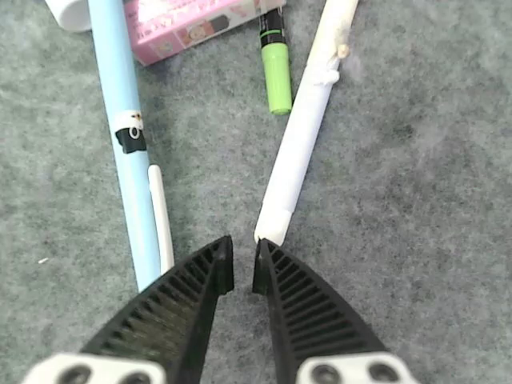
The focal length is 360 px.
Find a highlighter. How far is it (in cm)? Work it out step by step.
Position in the image: (276, 72)
Edge pixels: (263, 63), (289, 60)
Span in pixels = sqrt((289 - 263)^2 + (63 - 60)^2) = 26 px
Actual span: about 1.0 cm
Distance from the camera = focal length * actual span / span in pixels = 360 * 1.0 / 26 = 13.8 cm
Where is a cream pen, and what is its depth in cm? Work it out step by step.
Position in the image: (308, 129)
Edge pixels: (289, 115), (320, 124)
Span in pixels = sqrt((320 - 289)^2 + (124 - 115)^2) = 32 px
Actual span: about 1.2 cm
Distance from the camera = focal length * actual span / span in pixels = 360 * 1.2 / 32 = 13.5 cm
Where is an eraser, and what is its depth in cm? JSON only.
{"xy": [193, 24], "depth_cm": 12.8}
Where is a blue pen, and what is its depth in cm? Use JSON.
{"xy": [129, 144], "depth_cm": 11.8}
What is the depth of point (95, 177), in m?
0.133
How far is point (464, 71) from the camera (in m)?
0.152
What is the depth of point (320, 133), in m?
0.143
